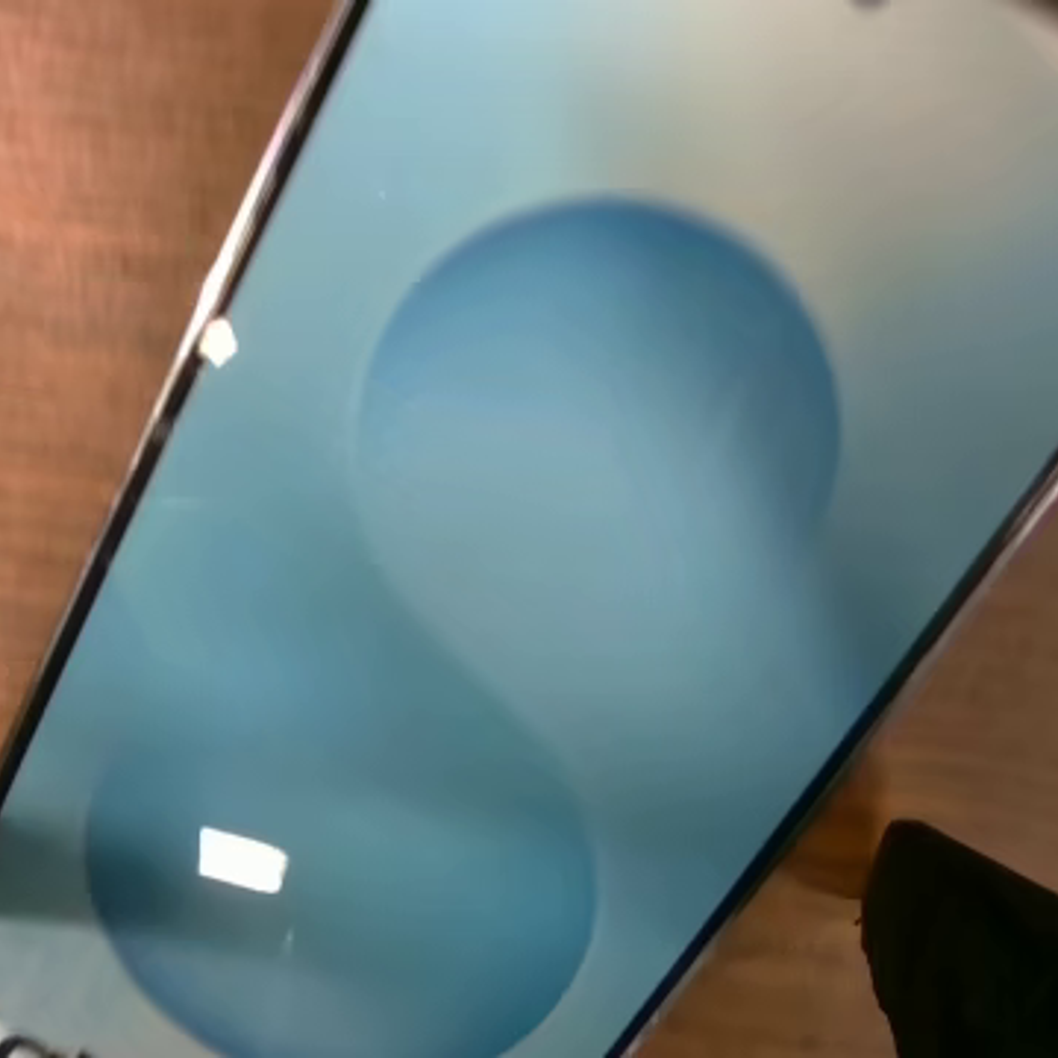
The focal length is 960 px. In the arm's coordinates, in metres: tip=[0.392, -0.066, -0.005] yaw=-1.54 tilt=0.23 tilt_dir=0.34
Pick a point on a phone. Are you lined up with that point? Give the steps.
Phone: pixel (703, 289)
Spot straight below the gripper: (417, 831)
Error right in the image ≈ 0.026 m
Error up in the image ≈ 0.057 m
Image right, in the arm's axes = (cos(yaw), sin(yaw)) = (cos(-1.54), sin(-1.54)) = (0.031, -1.000)
Image up, in the arm's axes = (-sin(yaw), cos(yaw)) = (1.000, 0.031)
Move = error right * image right + error up * image up = 0.026 * (0.031, -1.000) + 0.057 * (1.000, 0.031) = (0.058, -0.024) m
New position = tip + move = (0.392, -0.066) + (0.058, -0.024) = (0.450, -0.090) m
Distance to move = sqrt(0.058^2 + (-0.024)^2) = 0.063 m
Lined up (within 0.02 m)? 0.063 >= 0.02, so no
